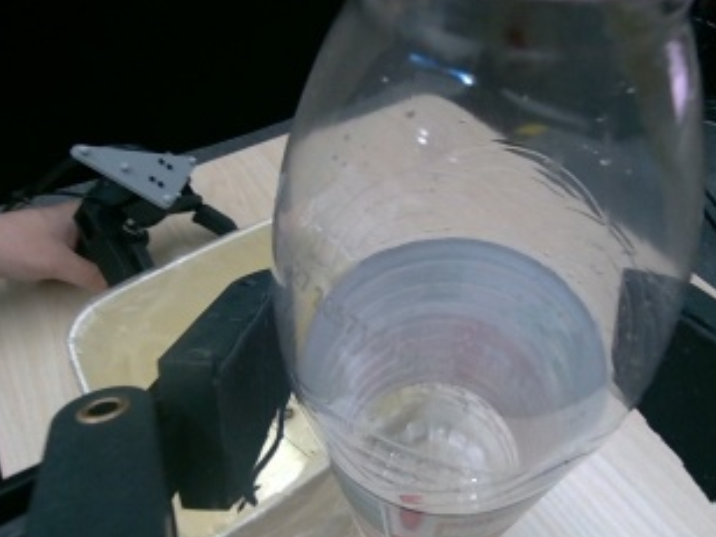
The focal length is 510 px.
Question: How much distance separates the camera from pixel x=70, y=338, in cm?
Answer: roughly 28.4 centimeters

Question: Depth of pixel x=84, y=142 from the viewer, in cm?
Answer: roughly 67.2 centimeters

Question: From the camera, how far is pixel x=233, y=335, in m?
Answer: roughly 0.075 meters

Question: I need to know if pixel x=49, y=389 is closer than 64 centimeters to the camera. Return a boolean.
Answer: true

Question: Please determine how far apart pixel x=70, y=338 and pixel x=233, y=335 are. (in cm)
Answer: roughly 24.9 centimeters

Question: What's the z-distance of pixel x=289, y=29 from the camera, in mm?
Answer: roughly 723 millimeters

